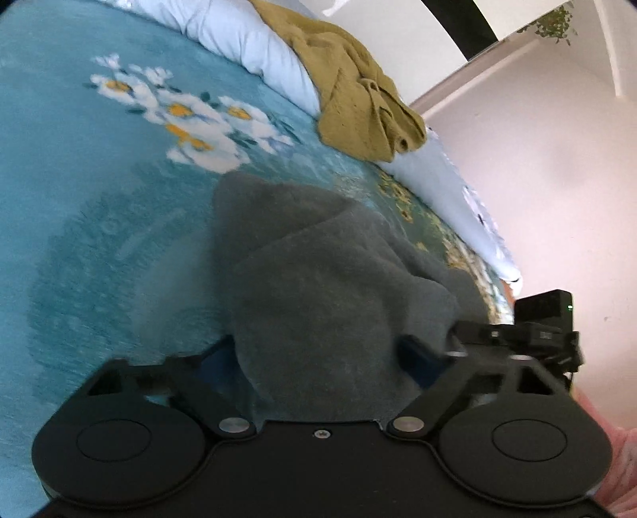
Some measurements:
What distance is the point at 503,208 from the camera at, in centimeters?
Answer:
around 210.7 cm
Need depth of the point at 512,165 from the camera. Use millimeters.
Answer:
around 2094 mm
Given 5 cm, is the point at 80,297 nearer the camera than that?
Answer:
no
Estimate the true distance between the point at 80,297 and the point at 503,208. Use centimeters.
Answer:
around 260.5 cm
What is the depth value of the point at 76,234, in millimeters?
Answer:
around 110 mm
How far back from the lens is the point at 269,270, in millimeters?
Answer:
around 133 mm
